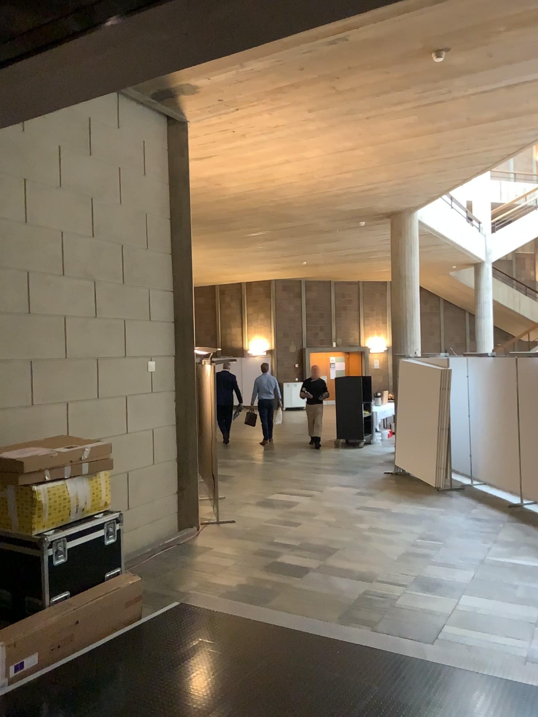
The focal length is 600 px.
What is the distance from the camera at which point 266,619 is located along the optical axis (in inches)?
183

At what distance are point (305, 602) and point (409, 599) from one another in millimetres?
832

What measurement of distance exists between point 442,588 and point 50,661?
3.06 metres

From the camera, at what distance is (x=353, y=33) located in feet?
5.53

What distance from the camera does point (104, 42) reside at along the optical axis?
1.71 metres

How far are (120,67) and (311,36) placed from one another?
60 centimetres

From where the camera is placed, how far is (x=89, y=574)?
4.52 meters

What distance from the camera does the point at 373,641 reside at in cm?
418

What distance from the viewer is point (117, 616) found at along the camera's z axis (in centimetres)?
446

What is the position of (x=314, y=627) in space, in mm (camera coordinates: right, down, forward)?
(327, 2026, 4465)

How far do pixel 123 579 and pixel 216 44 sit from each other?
13.1 ft

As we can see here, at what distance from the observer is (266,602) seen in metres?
4.78

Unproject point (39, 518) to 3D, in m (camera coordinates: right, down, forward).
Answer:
(-1.67, 1.17, 4.31)

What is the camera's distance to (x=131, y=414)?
494 centimetres

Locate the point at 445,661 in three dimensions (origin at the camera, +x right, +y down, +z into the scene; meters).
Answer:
(1.15, 2.00, 3.92)

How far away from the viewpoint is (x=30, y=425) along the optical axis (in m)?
4.37
